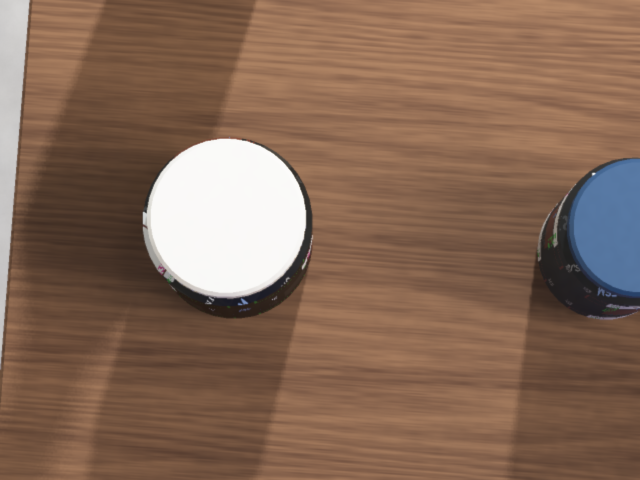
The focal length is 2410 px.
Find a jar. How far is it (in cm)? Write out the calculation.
Pixel: (229, 227)
Edges: (143, 227), (312, 227)
Size in the image = 312 − 143 = 169 px
Real size ≈ 8.5 cm
Depth = focal length × real size / size in the image = 2410 × 8.5 / 169 = 121.2 cm
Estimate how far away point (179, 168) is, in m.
1.191
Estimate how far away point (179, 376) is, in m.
1.310
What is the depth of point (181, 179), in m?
1.190
